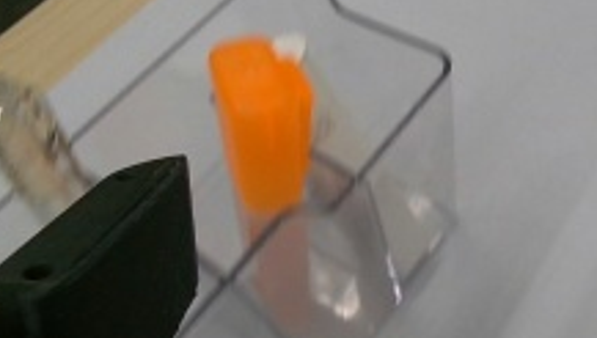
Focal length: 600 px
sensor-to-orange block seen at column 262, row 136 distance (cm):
13.9
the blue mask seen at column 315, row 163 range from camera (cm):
can't see any blue mask
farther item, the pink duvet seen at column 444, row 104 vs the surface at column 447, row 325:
not found
